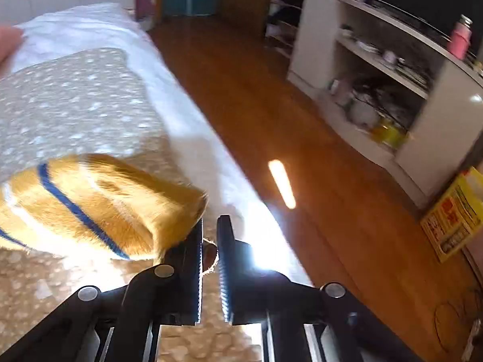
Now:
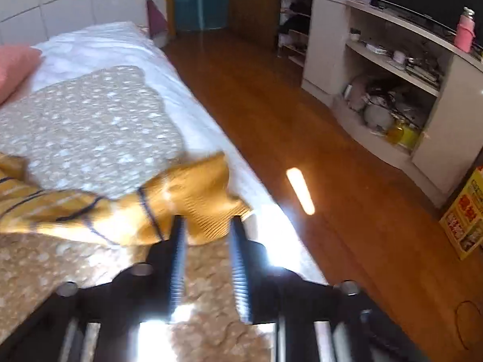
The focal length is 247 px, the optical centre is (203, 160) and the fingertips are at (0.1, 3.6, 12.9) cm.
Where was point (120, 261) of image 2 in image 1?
[96, 265]
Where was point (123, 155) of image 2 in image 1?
[101, 145]
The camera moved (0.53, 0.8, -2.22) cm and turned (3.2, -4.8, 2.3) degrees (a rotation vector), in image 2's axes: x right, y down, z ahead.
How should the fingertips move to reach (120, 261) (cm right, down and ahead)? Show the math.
Same point in image 1: (96, 265)
Lens distortion: too large to triangulate
Depth by eye ≈ 20.2 cm
Right of the camera ≈ -7.6 cm
Down from the camera ≈ 9.2 cm
Offset = (right, down, depth) - fingertips = (-7.6, 9.2, 20.2) - (0.1, 3.6, 12.9) = (-7.7, 5.6, 7.3) cm
Between the fingers? no
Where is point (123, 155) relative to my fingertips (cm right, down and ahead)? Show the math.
Same point in image 1: (101, 145)
Lens distortion: small
Corrected for the turn = (101, 145) rotated by (-3.2, 4.8, -2.3) degrees = (124, 163)
Disparity in y = 163 - 155 = 8 px, too small to triangulate
Depth by eye ≈ 29.8 cm
Right of the camera ≈ -10.1 cm
Down from the camera ≈ -0.6 cm
Offset = (right, down, depth) - fingertips = (-10.1, -0.6, 29.8) - (0.1, 3.6, 12.9) = (-10.2, -4.2, 16.9) cm
Between the fingers? no
